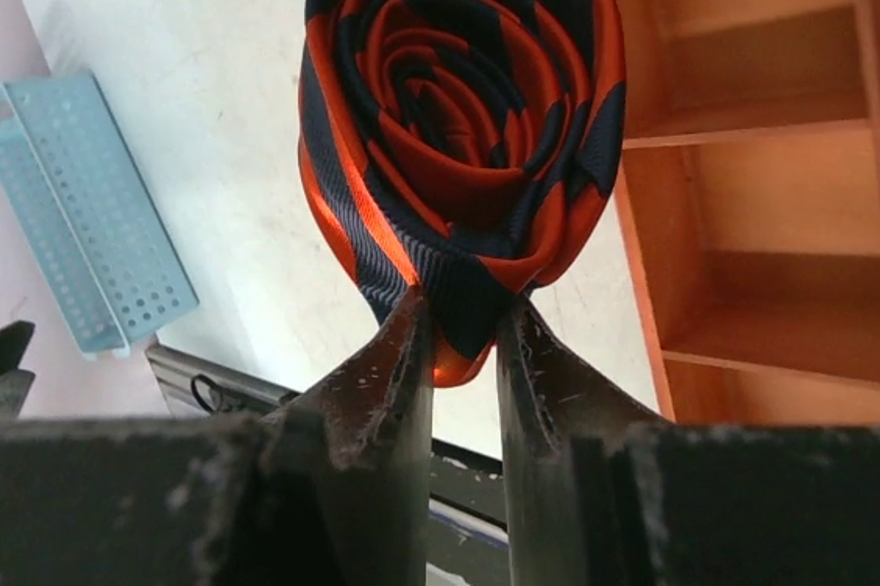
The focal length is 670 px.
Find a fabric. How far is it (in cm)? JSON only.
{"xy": [461, 80], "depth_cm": 14.5}
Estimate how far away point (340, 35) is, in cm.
13.4
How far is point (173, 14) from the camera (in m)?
0.525
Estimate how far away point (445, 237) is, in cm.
12.0
